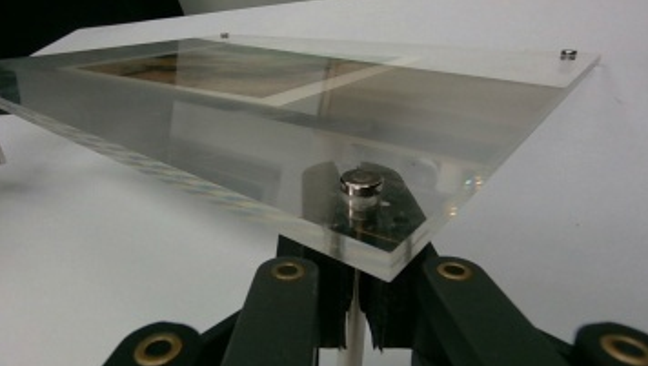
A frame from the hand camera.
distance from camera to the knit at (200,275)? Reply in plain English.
I can't spot any knit.
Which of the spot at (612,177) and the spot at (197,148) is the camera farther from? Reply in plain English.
The spot at (612,177) is the more distant one.
